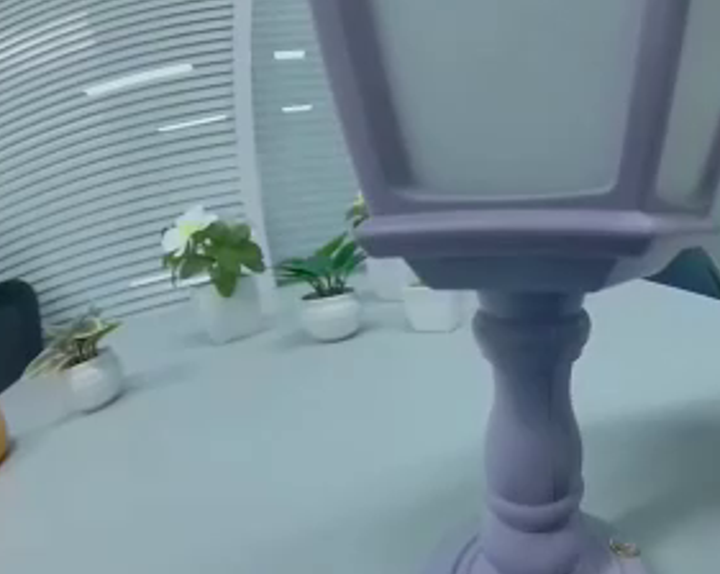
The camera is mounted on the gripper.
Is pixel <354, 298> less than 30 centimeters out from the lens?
nope

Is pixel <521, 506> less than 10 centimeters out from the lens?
yep

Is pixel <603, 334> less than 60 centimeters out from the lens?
yep

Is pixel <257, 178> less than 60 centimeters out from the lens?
nope

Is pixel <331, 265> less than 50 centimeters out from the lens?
yep

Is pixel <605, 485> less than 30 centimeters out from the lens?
yep

